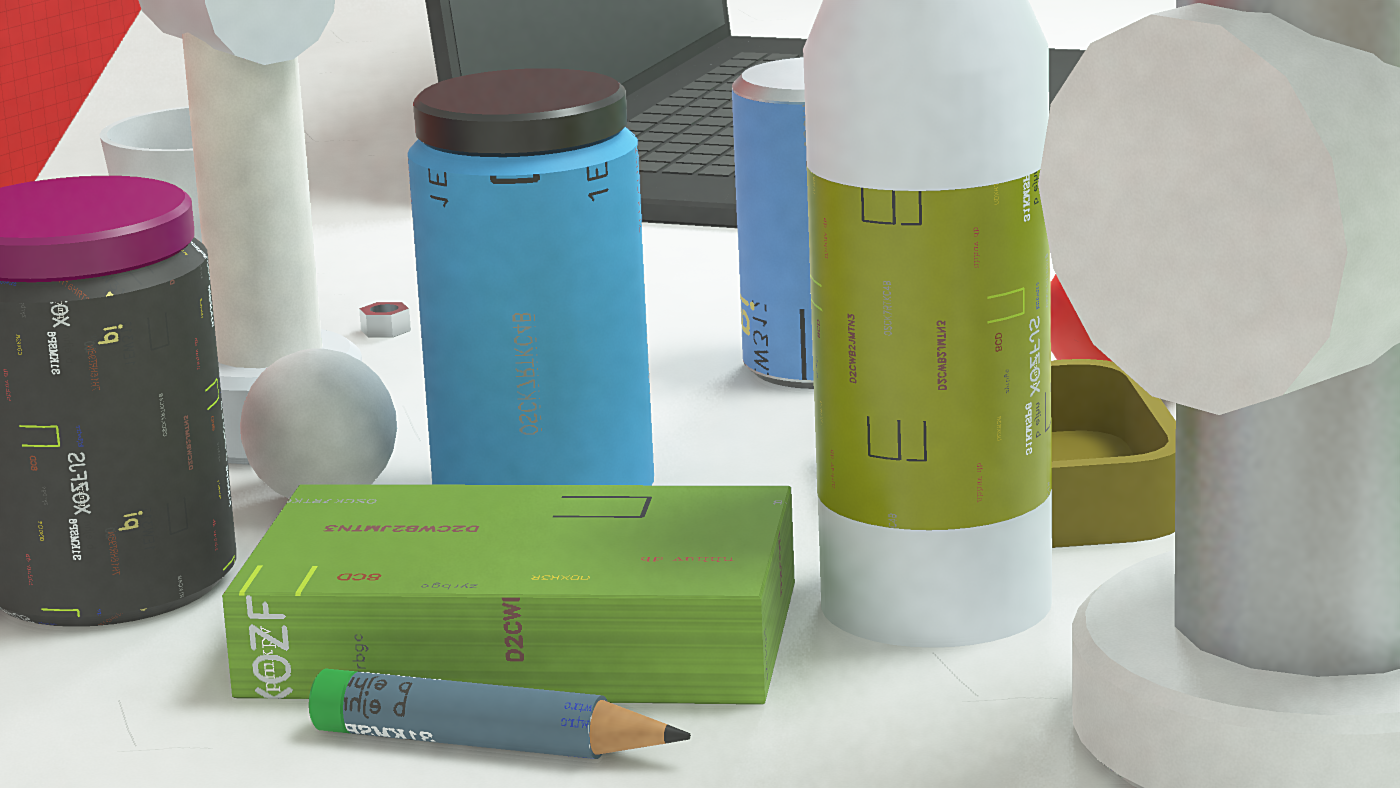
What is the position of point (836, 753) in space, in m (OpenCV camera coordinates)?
(0.040, 0.106, 0.912)

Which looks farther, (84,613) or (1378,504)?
(84,613)

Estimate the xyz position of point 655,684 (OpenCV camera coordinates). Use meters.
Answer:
(-0.014, 0.089, 0.948)

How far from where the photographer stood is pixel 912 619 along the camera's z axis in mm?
981

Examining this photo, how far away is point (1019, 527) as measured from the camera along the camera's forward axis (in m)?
0.98

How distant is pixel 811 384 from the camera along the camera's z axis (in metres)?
1.23

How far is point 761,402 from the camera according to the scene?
4.001 feet

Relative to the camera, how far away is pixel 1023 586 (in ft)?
3.24

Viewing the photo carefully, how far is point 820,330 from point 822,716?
4.87 inches

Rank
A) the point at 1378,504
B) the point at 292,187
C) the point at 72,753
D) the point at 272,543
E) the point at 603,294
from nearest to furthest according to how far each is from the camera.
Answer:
the point at 1378,504 → the point at 72,753 → the point at 272,543 → the point at 603,294 → the point at 292,187

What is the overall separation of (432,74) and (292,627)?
2.927ft

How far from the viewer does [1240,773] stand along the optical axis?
850mm

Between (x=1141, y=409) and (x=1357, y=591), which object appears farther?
(x=1141, y=409)

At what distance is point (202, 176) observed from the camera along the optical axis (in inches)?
45.61

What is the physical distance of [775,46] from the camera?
178.7cm

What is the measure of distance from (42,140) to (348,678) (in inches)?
141.71

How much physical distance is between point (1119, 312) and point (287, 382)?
36.4cm

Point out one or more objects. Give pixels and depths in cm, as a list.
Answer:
- nut [385, 319]: 131.9 cm
- marker [480, 715]: 91.5 cm
